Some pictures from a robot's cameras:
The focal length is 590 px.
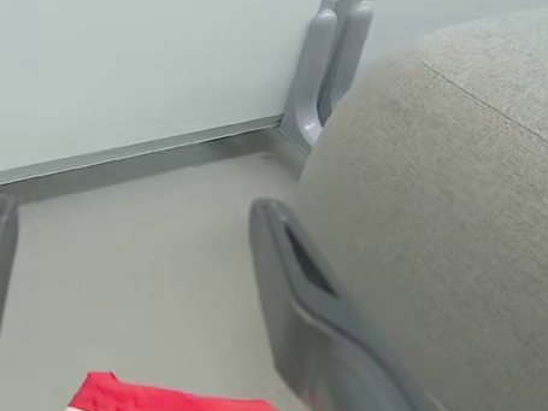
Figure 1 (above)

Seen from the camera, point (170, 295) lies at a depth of 68 centimeters.
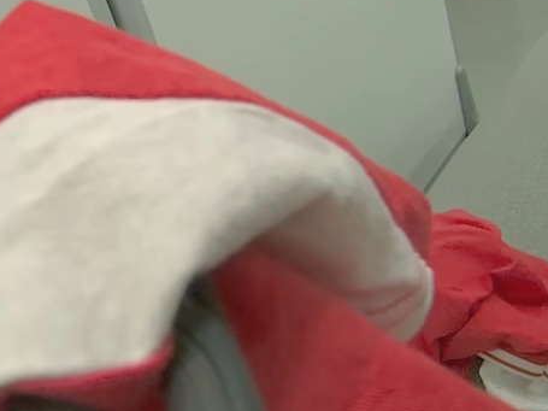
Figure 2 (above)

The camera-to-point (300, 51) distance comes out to 101 centimeters.
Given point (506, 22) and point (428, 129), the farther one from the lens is point (506, 22).
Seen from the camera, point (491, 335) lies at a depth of 48 centimeters.
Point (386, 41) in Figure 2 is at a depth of 124 centimeters.
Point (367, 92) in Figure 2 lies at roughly 120 centimeters from the camera.
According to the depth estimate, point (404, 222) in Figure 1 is 51 centimeters from the camera.
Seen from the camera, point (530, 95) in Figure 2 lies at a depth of 98 centimeters.
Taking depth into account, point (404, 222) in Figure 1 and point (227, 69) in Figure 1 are 36 centimeters apart.
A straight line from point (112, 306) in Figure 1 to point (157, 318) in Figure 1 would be 5 centimeters long.
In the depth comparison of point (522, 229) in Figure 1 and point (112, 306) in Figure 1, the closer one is point (522, 229) in Figure 1.
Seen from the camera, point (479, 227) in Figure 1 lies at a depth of 46 centimeters.
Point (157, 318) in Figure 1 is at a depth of 65 centimeters.
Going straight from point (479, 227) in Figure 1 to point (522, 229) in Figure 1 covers 3 centimeters.
